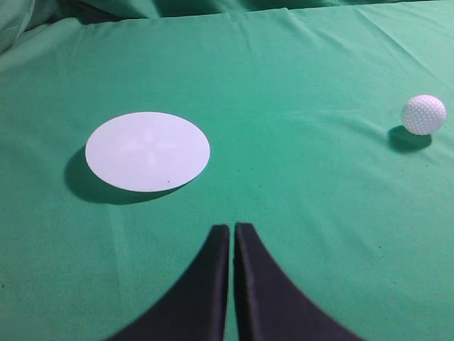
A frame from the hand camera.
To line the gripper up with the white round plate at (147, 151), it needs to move 3.3 inches to the left.
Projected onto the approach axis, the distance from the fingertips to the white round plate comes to 8.8 inches.
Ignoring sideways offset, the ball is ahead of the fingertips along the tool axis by 9.0 inches.
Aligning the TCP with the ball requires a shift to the right.
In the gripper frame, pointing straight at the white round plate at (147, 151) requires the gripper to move down.
